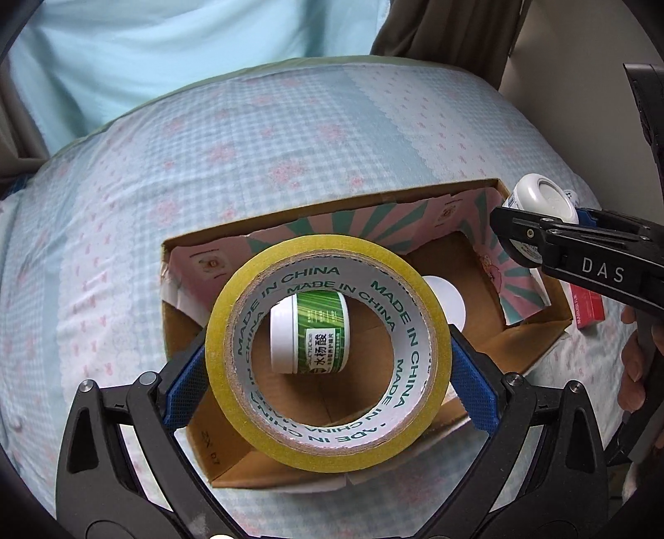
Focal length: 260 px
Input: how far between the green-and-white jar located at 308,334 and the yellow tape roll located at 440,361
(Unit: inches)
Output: About 3.9 inches.
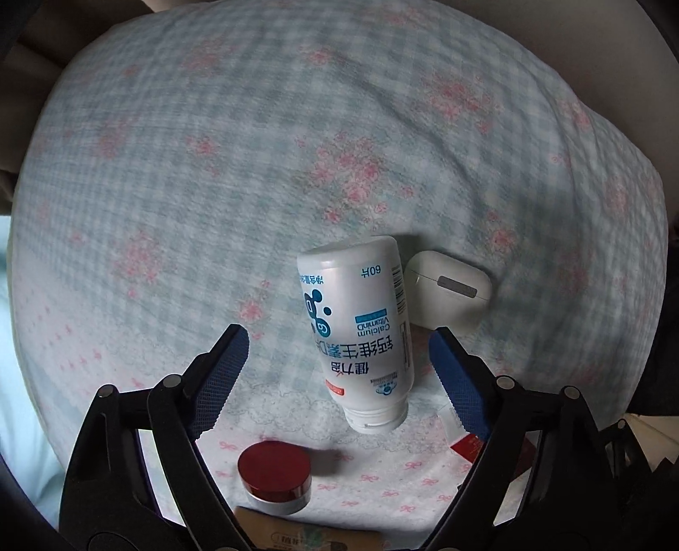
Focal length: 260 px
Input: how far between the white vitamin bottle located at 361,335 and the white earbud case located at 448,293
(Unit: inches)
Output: About 2.3 inches.
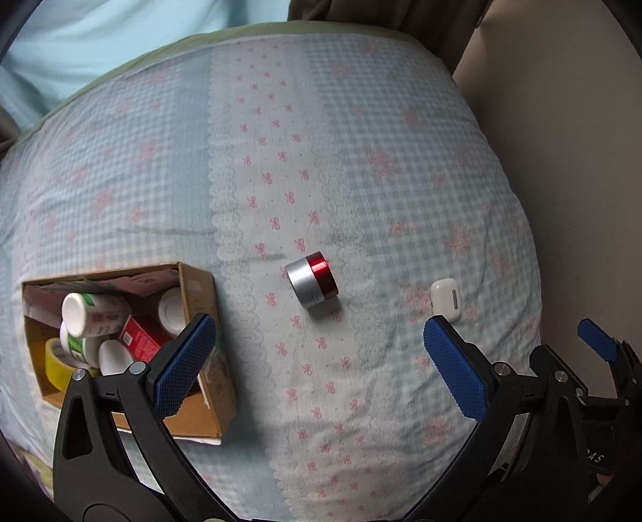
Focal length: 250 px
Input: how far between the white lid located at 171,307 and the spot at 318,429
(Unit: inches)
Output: About 9.0 inches.
